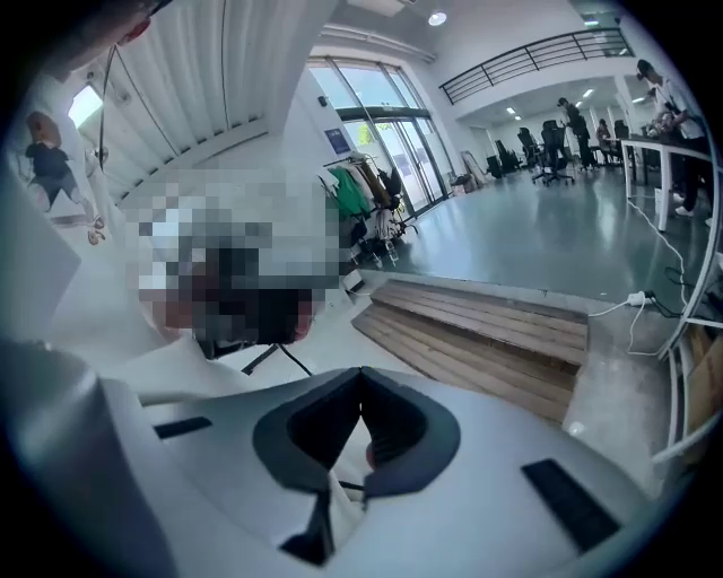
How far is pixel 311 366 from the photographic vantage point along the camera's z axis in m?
1.667

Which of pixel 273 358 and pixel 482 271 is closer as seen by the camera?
pixel 482 271

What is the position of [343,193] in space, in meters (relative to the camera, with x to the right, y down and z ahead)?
(-0.220, -1.266, 2.160)

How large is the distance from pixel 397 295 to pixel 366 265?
38.82 inches

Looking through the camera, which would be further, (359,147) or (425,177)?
(425,177)

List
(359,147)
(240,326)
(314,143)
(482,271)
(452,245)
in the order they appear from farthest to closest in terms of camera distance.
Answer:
(359,147) > (314,143) > (452,245) > (482,271) > (240,326)

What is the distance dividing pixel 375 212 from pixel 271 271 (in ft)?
9.194

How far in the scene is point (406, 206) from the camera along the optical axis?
3552mm

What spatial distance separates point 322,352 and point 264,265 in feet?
6.096

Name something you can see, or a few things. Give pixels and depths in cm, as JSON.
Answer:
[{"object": "steps", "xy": [497, 338], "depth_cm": 79.1}]

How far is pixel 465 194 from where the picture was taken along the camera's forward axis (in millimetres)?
3807

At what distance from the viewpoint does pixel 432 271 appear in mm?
1572

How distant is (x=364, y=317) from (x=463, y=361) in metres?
1.083

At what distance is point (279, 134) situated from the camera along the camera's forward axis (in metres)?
1.851

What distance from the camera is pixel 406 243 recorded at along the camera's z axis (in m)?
2.616

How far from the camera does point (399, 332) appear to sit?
136.9cm

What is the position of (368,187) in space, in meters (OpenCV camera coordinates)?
(0.124, -1.393, 2.222)

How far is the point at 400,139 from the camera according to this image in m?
3.317
